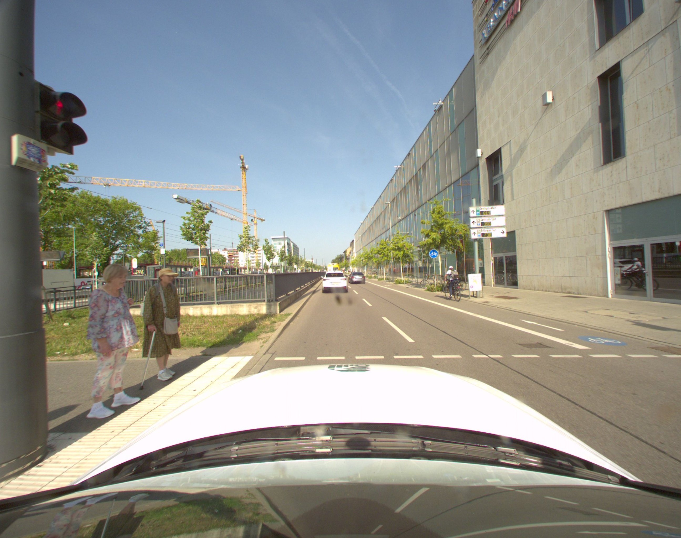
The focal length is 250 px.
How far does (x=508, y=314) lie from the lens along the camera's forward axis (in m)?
9.13

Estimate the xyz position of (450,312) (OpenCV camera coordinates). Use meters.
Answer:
(3.97, 1.69, 9.64)

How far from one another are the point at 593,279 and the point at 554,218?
3411mm

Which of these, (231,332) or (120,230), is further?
(120,230)

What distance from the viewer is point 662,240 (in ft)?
28.7

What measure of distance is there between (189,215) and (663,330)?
2198cm

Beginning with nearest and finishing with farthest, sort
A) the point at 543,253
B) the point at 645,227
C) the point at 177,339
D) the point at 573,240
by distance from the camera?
the point at 177,339
the point at 645,227
the point at 573,240
the point at 543,253

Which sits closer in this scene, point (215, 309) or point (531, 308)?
point (215, 309)

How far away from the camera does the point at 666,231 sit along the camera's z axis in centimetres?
861

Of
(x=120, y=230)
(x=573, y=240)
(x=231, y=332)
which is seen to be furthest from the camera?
(x=120, y=230)

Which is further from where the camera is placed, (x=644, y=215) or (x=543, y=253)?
(x=543, y=253)

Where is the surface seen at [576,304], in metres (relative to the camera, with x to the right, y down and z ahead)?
(8.80, 1.40, 9.71)

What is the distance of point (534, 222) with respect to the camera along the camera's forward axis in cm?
1402

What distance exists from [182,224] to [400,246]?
19579mm

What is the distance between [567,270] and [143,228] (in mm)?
69798

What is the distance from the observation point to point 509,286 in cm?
1952

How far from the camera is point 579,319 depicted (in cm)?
771

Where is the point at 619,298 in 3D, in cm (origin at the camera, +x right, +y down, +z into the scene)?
(1090, 123, 1014)

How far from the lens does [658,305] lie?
27.9 ft

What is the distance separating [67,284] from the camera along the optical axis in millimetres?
27616

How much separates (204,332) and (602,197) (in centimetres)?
1549

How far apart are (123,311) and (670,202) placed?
1474cm

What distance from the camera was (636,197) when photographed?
934 cm
